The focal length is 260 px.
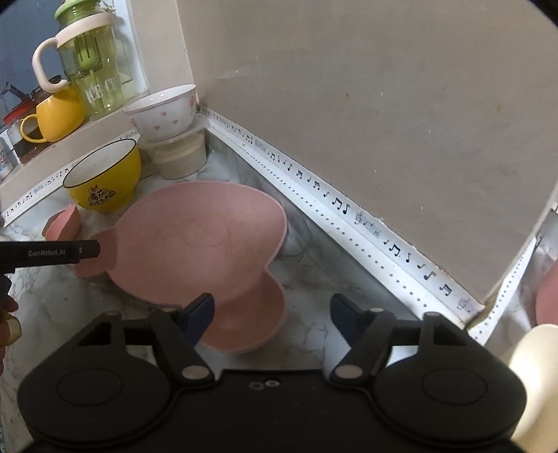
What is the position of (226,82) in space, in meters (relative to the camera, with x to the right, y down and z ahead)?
(-0.056, -0.186, 0.270)

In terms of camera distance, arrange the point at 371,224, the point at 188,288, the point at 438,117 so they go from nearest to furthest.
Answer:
the point at 438,117, the point at 371,224, the point at 188,288

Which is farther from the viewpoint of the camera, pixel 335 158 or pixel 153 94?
pixel 153 94

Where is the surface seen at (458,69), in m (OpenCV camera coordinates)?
(0.071, -0.064, 0.064)

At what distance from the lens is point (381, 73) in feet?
0.327

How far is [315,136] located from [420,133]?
88 mm

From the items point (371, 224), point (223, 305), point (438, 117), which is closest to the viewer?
point (438, 117)

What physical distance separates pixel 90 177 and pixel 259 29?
35.1cm

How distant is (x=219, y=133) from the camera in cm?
33.8

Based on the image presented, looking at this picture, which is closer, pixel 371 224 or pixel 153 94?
pixel 371 224

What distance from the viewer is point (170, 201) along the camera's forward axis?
295mm

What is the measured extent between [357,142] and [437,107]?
61 mm

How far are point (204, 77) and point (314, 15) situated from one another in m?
0.277

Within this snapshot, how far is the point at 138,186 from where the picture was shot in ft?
1.230

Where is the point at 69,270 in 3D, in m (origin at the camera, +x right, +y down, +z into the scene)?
(-0.267, 0.044, 0.263)

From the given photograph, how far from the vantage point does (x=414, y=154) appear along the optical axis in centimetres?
10.9

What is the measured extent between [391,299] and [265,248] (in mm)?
114

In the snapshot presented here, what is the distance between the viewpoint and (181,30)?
0.309 metres

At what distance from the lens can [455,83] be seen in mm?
69

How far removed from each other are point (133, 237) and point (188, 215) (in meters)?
0.070

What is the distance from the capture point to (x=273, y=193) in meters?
0.254

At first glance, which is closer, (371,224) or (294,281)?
(371,224)

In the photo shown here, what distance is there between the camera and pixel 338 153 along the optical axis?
0.163 m
